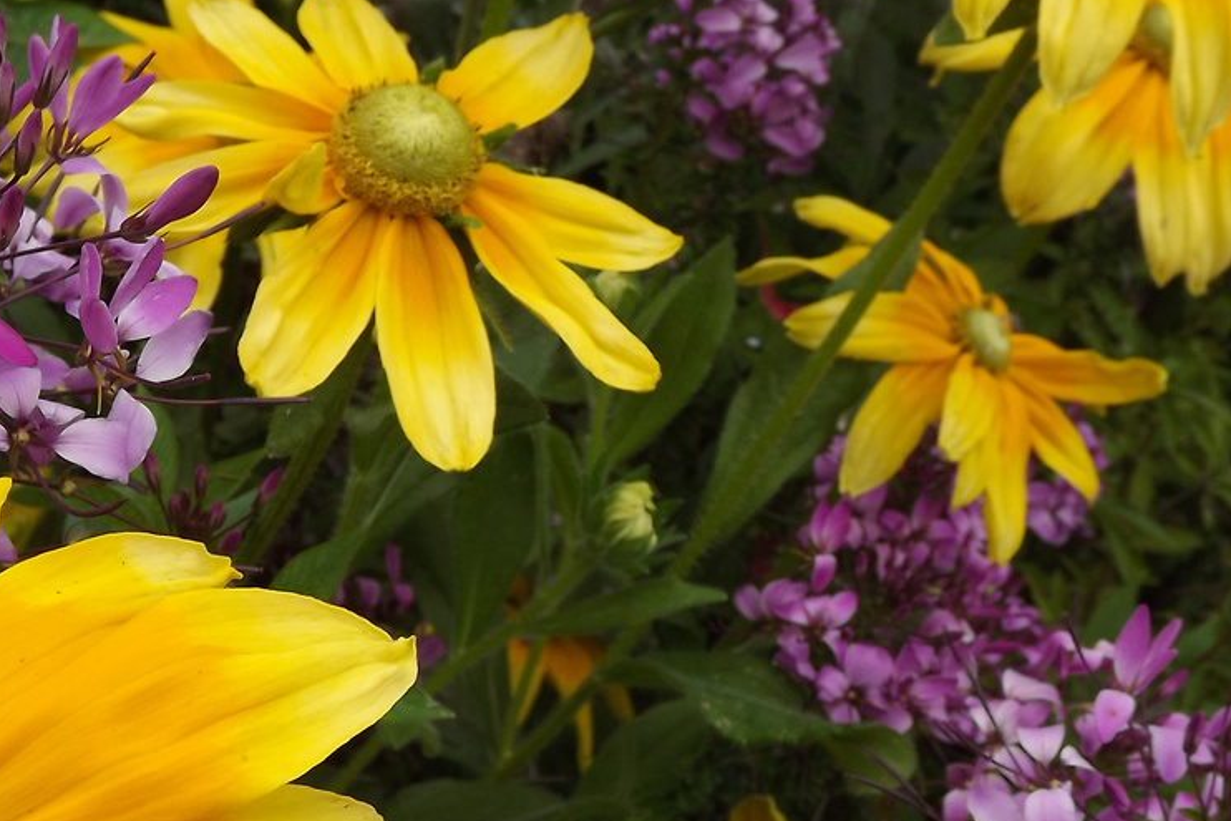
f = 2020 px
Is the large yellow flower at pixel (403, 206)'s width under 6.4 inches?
Yes
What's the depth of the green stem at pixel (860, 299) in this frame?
Roughly 15.0 inches
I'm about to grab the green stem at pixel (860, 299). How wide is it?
Roughly 0.2 inches
